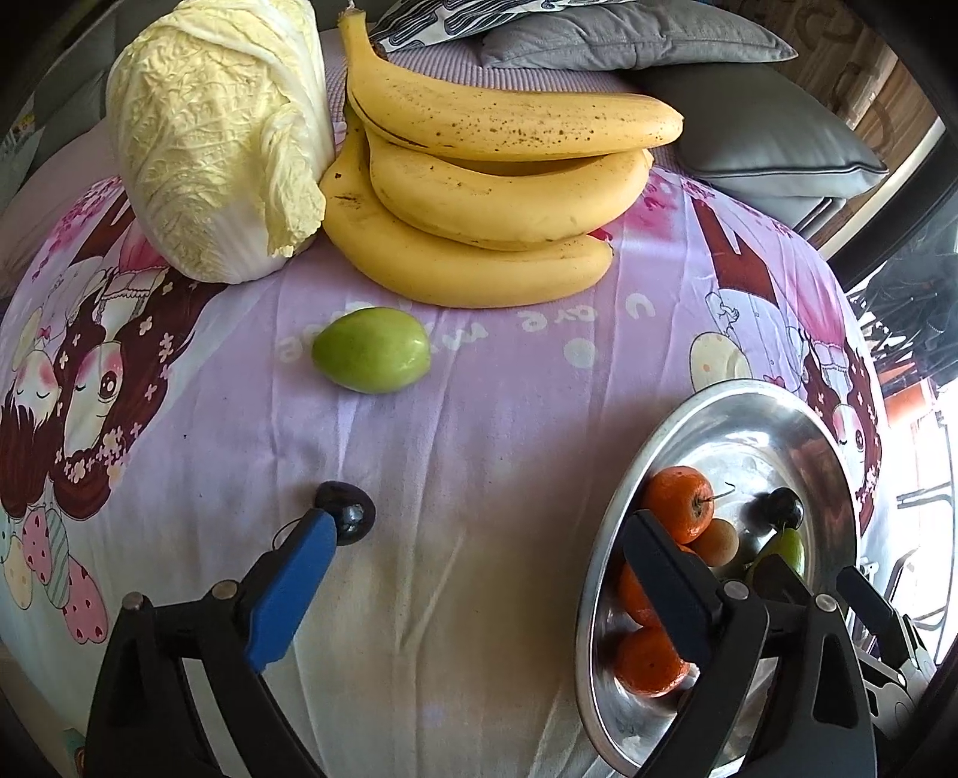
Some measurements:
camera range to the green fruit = 5.8 inches.
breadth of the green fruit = 1.5 inches.
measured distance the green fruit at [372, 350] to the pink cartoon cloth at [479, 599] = 4.6 inches.
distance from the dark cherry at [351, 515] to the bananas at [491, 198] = 5.8 inches.
